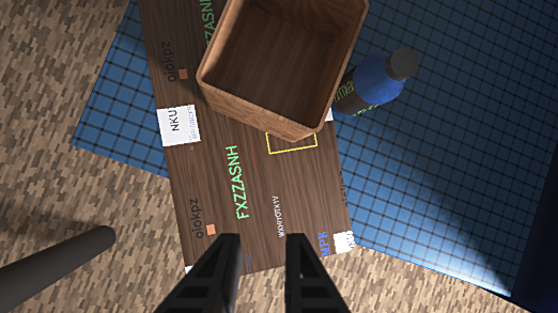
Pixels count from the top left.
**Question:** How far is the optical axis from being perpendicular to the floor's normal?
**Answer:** 82°

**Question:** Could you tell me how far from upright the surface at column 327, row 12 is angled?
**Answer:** 0°

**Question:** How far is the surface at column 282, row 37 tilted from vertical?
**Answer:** 90°

